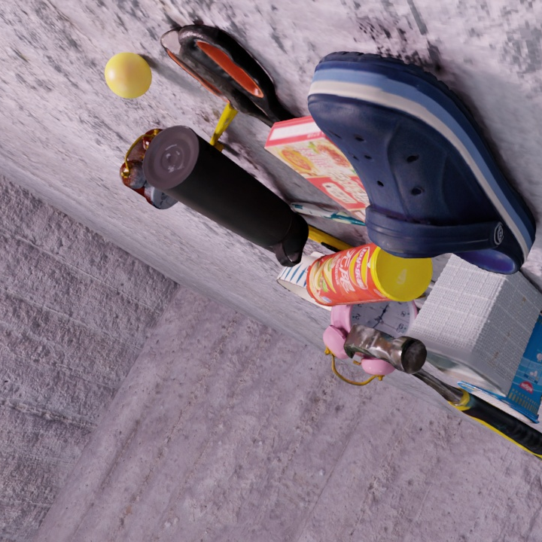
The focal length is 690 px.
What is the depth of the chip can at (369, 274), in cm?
81.4
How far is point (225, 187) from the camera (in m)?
0.737
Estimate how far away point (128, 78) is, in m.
0.600
